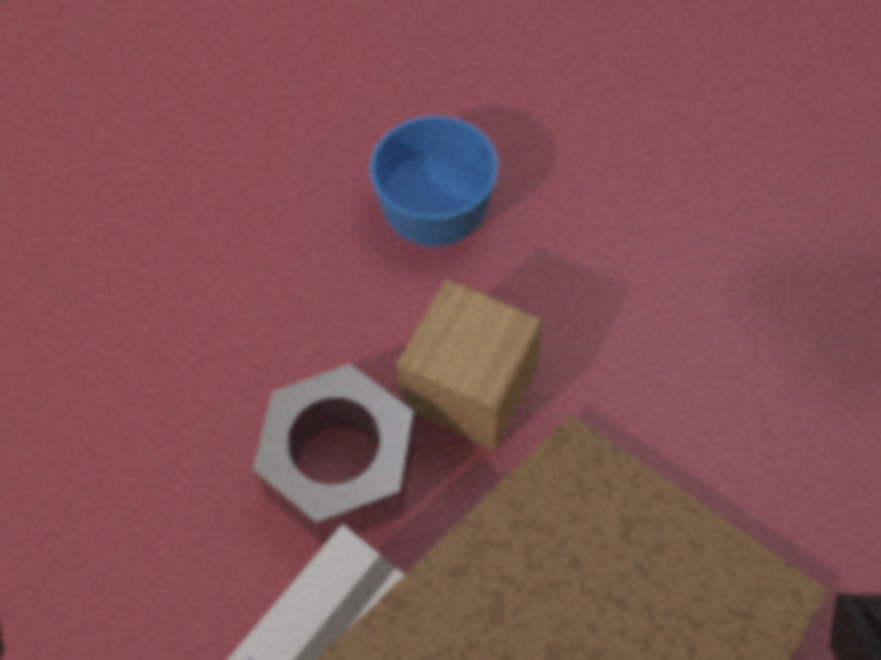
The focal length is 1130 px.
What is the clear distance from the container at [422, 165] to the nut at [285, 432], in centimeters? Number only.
5.2
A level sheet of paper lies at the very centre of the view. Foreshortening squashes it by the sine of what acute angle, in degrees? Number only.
62
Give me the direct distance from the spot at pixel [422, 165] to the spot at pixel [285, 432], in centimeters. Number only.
10.6
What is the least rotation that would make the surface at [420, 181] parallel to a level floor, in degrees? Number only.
0
